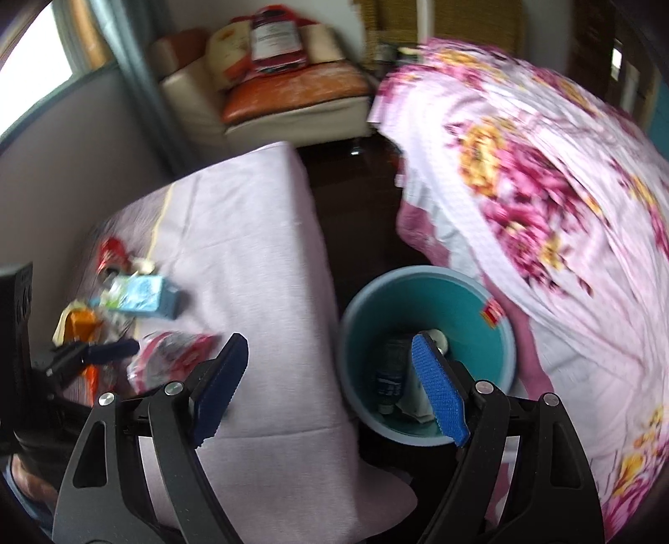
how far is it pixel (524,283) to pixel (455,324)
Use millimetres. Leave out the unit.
168
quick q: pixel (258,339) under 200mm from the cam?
No
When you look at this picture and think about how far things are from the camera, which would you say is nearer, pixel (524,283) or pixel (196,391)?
pixel (196,391)
